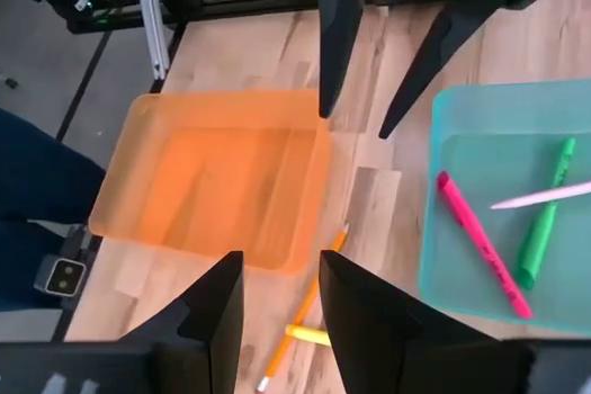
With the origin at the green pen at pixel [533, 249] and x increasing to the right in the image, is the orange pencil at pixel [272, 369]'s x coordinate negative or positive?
negative
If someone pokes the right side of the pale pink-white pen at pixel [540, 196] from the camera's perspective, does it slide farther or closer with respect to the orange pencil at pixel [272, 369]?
closer
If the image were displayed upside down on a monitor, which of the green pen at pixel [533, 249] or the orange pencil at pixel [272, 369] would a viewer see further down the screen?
the green pen
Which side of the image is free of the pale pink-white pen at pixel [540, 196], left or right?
left
